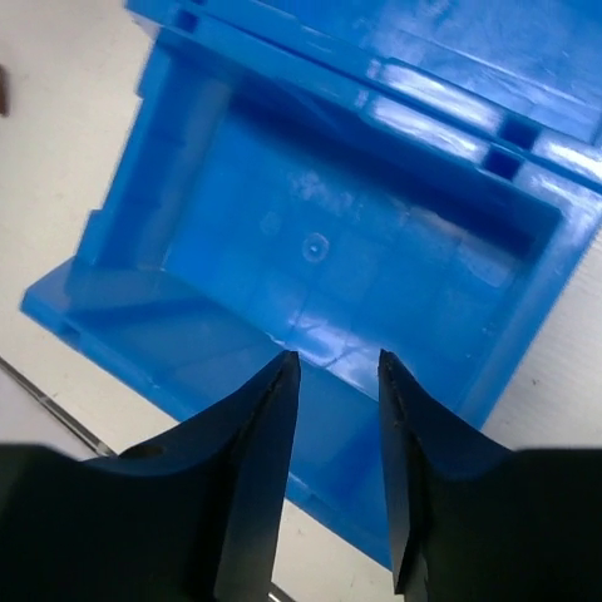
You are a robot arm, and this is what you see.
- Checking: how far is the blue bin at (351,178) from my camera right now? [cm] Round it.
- approx. 29 centimeters
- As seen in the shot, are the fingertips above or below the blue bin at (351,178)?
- below
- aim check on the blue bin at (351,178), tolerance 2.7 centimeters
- no
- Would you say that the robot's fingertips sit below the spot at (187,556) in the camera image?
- no
